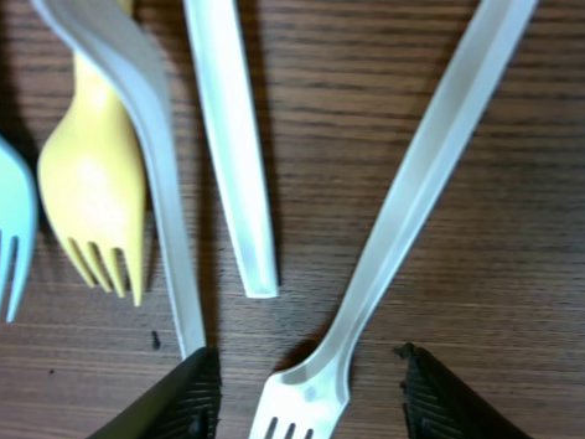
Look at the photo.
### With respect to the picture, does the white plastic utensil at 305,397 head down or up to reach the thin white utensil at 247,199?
up

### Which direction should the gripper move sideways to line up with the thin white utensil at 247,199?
left

